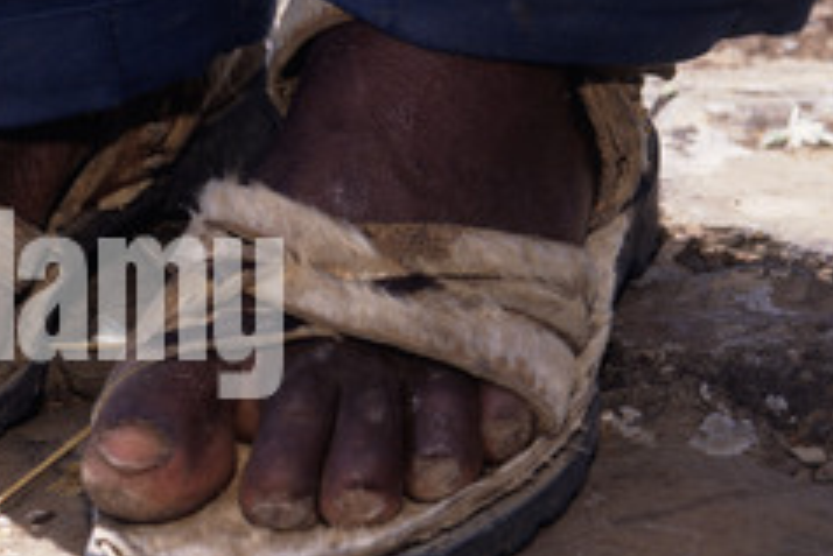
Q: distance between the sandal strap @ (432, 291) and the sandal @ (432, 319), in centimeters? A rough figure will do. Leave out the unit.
1
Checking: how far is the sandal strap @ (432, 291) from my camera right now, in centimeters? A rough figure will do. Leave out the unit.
57
